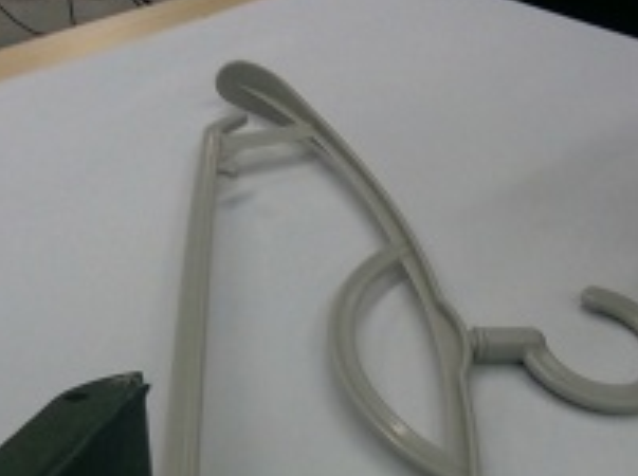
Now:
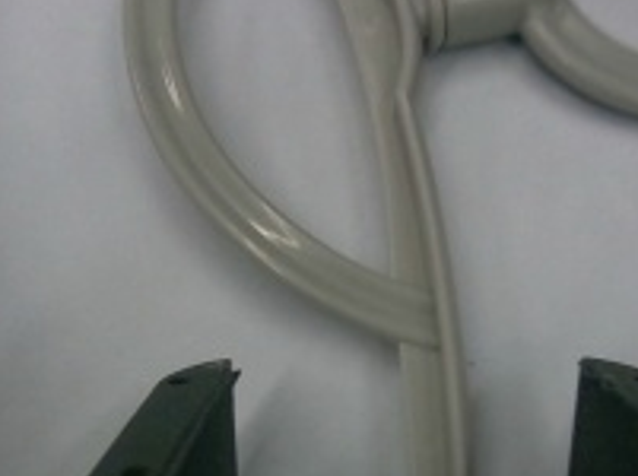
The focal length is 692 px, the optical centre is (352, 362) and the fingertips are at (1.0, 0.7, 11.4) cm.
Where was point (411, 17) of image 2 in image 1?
[468, 342]
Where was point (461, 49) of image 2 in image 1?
[492, 363]
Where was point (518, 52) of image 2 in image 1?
[522, 370]
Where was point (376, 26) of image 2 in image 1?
[451, 344]
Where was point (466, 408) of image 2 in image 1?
out of view
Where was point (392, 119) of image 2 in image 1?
[454, 383]
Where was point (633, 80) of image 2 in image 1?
[583, 390]
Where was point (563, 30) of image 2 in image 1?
[544, 362]
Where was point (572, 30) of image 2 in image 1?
[549, 363]
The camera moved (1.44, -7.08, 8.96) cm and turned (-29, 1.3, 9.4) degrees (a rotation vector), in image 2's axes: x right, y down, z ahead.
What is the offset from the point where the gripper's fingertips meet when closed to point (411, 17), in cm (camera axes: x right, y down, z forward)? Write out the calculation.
Match in image 1: (468, 342)
Lens distortion: small
Corrected for the turn = (468, 342) rotated by (29, -1.3, -9.4) degrees = (432, -68)
Shift in y = -68 - 17 = -85 px
Pixels from centre = -68 - 362 = -430 px
Depth = (focal length * move down - pixels from centre * move ahead) / shift = (692 * (-7.08) - (-430) * 8.96) / (-85) = (-4899.36 - (-3852.8)) / (-85) = -1046.56 / (-85) = 12.3 cm
Right of the camera = (x - centre x) * depth / focal length = (411 - 352) * 12.3 / 692 = 1.0 cm
Down from the camera = (y - centre y) * depth / focal length = (17 - 362) * 12.3 / 692 = -6.1 cm
Offset = (right, down, depth) - fingertips = (1.0, -6.1, 12.3) - (1.0, 0.7, 11.4) = (0.0, -6.8, 0.9) cm
Would the fingertips close on that exact spot? no
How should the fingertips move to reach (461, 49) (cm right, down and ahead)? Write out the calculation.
Match in image 1: (492, 363)
Lens distortion: small
Corrected for the turn = (492, 363) rotated by (29, -1.3, -9.4) degrees = (461, -45)
Shift in y = -45 - 49 = -94 px
Pixels from centre = -45 - 362 = -407 px
Depth = (focal length * move down - pixels from centre * move ahead) / shift = (692 * (-7.08) - (-407) * 8.96) / (-94) = (-4899.36 - (-3646.72)) / (-94) = -1252.64 / (-94) = 13.3 cm
Right of the camera = (x - centre x) * depth / focal length = (461 - 352) * 13.3 / 692 = 2.1 cm
Down from the camera = (y - centre y) * depth / focal length = (49 - 362) * 13.3 / 692 = -6.0 cm
Offset = (right, down, depth) - fingertips = (2.1, -6.0, 13.3) - (1.0, 0.7, 11.4) = (1.1, -6.7, 1.9) cm
Would the fingertips close on that exact spot? no
